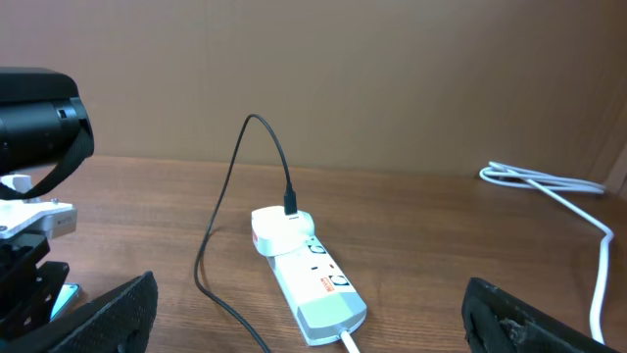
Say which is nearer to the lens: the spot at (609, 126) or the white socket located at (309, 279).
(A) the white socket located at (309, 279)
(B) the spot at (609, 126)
(A)
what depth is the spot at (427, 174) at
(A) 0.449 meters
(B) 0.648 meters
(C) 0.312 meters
(B)
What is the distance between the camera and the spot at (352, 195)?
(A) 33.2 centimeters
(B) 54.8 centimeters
(B)
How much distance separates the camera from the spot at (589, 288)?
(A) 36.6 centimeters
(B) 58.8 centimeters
(A)
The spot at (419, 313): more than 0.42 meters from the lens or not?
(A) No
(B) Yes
(A)
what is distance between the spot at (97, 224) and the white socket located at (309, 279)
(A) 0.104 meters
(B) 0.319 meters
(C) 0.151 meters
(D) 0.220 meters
(B)
